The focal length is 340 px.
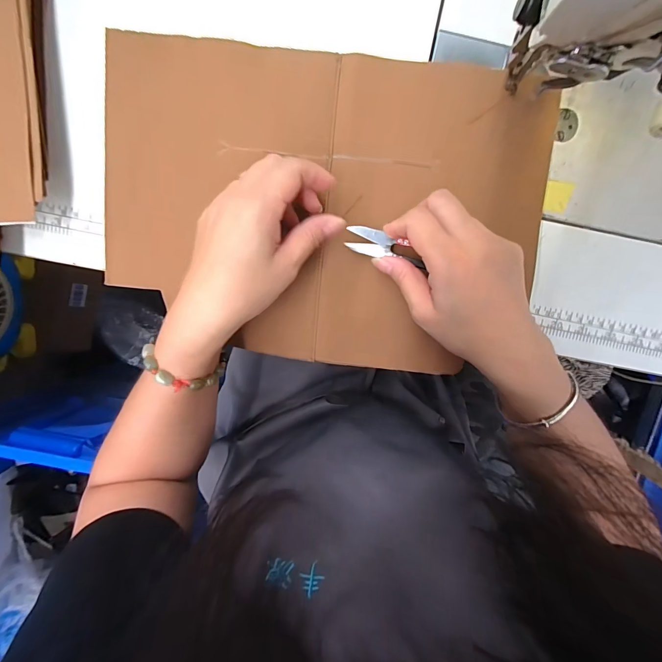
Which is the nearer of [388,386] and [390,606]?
[390,606]

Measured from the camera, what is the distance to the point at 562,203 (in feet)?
0.931

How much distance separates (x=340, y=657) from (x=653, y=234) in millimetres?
388

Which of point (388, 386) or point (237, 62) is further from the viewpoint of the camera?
point (388, 386)

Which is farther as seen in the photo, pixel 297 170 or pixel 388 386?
pixel 388 386

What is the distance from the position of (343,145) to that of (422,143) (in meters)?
0.064

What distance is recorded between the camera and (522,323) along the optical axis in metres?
0.234

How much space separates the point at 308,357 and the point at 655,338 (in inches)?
12.27

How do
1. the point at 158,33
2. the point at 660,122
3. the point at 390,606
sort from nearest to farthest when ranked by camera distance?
the point at 660,122 → the point at 390,606 → the point at 158,33

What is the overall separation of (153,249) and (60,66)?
0.150m

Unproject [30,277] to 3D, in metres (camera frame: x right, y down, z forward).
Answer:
(-0.587, -0.105, 0.656)

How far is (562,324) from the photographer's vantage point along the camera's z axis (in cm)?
30.0

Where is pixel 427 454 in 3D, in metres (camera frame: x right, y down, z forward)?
(0.089, 0.114, 0.311)

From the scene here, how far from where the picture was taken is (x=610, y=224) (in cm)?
29.1

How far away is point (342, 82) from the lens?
0.264 m

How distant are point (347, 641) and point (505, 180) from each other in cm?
33.8

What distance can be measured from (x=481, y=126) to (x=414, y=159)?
59mm

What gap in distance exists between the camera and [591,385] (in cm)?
75.6

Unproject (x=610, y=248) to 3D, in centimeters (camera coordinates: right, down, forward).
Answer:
(23.9, -7.1, 28.7)

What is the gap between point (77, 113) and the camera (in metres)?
0.265

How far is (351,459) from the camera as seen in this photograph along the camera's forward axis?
300 mm

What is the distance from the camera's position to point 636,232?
0.291 m

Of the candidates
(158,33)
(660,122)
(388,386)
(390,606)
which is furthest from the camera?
(388,386)
